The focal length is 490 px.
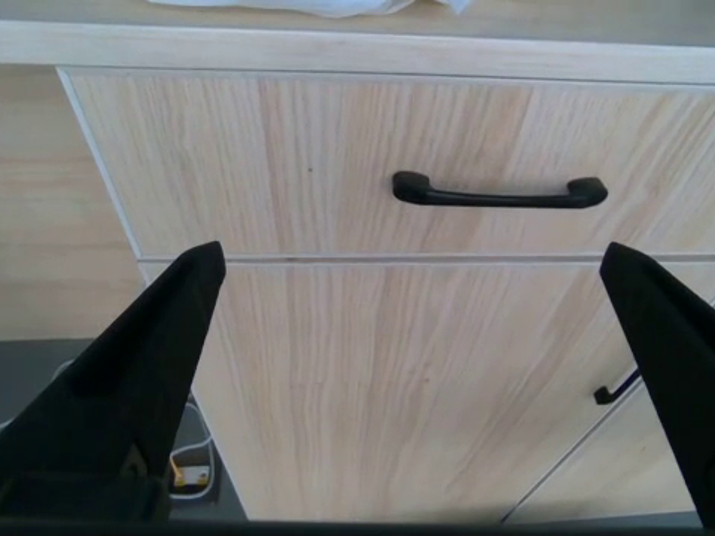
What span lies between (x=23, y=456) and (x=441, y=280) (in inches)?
12.52

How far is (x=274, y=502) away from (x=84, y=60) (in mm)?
653

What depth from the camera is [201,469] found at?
3.186ft

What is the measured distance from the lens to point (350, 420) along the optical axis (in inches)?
20.56

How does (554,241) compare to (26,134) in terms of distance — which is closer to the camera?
(554,241)

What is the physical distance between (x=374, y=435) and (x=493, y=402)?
0.142 metres

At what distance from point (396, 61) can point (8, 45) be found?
0.178m

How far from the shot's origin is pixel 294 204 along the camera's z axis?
309mm

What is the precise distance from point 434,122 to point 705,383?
0.209 metres

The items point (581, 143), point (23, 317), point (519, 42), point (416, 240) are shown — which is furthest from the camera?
point (23, 317)

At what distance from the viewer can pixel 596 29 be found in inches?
9.07

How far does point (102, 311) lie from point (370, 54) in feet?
3.386

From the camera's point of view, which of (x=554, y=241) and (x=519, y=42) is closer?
(x=519, y=42)

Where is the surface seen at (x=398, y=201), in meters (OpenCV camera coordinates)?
(0.026, -0.042, 0.309)

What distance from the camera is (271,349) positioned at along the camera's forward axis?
42.0cm

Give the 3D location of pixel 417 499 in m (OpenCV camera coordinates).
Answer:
(0.094, 0.358, 0.739)

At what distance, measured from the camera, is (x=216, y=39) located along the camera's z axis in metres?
0.224

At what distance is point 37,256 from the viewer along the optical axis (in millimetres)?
945

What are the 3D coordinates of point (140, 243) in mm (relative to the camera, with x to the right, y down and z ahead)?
(-146, -16, 333)

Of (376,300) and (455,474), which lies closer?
(376,300)

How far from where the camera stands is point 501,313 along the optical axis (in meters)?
0.394

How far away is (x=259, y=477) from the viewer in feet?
2.071

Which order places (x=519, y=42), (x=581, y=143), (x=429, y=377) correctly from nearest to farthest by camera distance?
1. (x=519, y=42)
2. (x=581, y=143)
3. (x=429, y=377)
